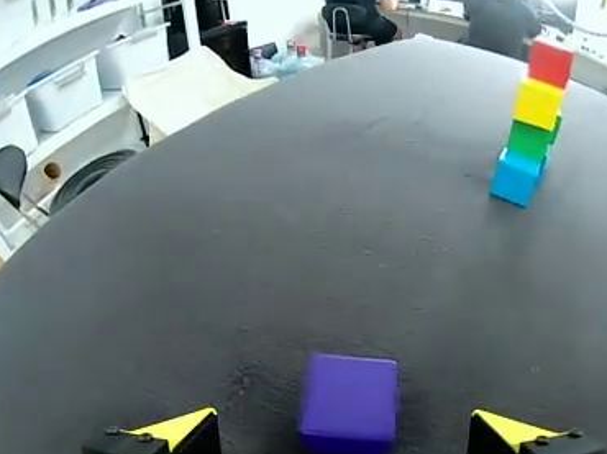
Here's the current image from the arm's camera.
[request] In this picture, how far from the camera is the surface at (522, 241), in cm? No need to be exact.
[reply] Roughly 19 cm
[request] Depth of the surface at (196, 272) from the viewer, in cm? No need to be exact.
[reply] Roughly 19 cm
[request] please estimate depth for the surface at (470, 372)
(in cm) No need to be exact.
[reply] Roughly 13 cm
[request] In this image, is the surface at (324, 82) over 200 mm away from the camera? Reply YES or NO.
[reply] YES
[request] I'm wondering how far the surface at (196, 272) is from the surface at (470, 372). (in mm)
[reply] Roughly 156 mm
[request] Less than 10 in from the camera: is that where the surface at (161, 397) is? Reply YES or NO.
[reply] YES
